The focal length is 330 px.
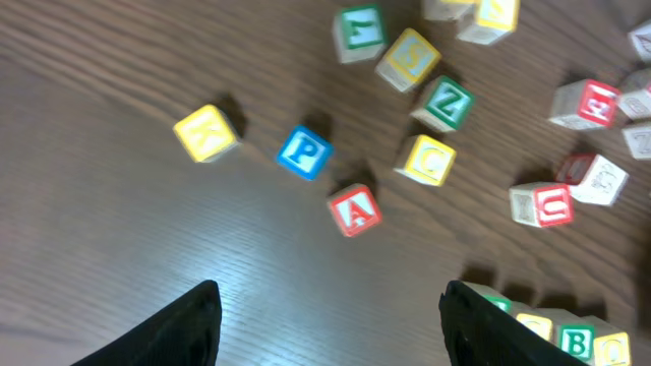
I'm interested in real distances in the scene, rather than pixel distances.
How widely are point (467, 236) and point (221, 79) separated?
0.240 m

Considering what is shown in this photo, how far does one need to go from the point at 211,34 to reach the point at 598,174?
32.3 cm

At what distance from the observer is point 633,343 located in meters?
0.302

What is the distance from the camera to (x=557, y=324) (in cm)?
26.4

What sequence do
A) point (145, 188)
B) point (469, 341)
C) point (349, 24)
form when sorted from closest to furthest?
point (469, 341), point (349, 24), point (145, 188)

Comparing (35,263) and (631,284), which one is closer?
(35,263)

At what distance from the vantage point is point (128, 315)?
0.849 feet

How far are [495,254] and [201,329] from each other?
269 millimetres

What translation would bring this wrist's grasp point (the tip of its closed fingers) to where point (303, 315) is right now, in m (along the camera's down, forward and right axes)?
(0.075, 0.177, -0.019)

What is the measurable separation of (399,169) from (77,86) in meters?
0.253

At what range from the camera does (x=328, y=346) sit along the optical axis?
0.275 metres

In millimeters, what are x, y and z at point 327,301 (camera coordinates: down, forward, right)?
(98, 273, -1)

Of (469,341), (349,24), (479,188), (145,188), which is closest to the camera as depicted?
(469,341)

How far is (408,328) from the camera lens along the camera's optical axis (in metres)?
0.281

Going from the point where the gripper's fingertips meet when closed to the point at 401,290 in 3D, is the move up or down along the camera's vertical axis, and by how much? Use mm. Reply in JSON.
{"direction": "down", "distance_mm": 57}

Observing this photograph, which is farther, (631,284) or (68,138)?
(631,284)

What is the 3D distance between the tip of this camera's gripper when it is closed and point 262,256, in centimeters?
18.1

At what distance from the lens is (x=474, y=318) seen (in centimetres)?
7.5

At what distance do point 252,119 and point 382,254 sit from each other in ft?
0.502

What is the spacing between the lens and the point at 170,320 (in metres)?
0.070

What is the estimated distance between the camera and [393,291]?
10.95 inches

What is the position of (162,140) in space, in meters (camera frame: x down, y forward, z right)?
(-0.033, 0.255, -0.129)

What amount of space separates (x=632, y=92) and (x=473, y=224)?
6.65 inches

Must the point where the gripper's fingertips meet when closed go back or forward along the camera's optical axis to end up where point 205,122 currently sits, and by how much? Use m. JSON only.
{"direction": "forward", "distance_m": 0.133}

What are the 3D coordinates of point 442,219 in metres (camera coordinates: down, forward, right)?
(0.030, 0.279, 0.097)

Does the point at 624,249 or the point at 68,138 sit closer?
the point at 68,138

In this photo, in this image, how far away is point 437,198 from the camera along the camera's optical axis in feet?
0.913
